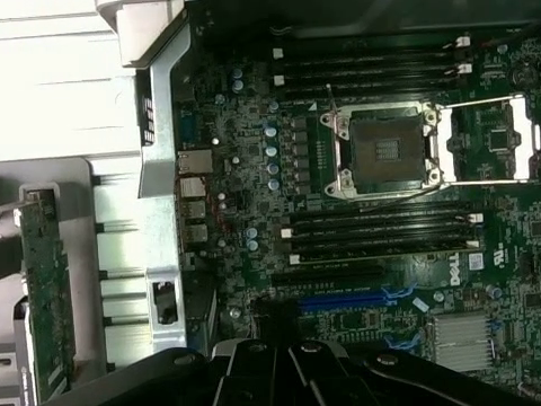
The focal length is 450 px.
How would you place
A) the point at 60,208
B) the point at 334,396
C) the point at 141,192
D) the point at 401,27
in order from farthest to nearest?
the point at 401,27
the point at 60,208
the point at 141,192
the point at 334,396

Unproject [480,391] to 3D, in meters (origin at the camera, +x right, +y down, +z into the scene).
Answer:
(0.042, 0.038, 0.092)

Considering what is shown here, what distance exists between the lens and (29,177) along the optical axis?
13.95 inches

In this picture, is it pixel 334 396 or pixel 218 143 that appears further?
pixel 218 143

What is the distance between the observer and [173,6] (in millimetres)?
197

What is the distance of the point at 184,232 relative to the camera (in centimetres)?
33.1

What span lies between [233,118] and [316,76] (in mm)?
72

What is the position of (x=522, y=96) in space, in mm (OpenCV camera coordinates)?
(173, -74, 309)

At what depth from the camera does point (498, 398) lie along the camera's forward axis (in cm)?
9.0

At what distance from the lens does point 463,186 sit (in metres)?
0.362

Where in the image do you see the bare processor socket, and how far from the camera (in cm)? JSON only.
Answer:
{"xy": [386, 147], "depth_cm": 35.4}

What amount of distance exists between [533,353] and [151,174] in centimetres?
34.8

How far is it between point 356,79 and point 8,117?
28.7cm

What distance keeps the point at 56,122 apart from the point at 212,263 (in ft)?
0.570

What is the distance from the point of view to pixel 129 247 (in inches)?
14.44

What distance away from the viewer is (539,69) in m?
0.358

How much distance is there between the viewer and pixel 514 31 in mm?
356

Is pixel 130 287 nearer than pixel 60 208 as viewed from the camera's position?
No
